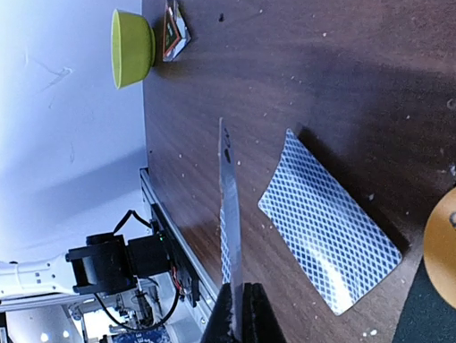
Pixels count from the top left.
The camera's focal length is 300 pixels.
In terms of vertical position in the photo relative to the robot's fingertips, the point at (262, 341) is further down.
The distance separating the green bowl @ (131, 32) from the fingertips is 34.5 cm.
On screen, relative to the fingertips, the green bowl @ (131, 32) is higher.
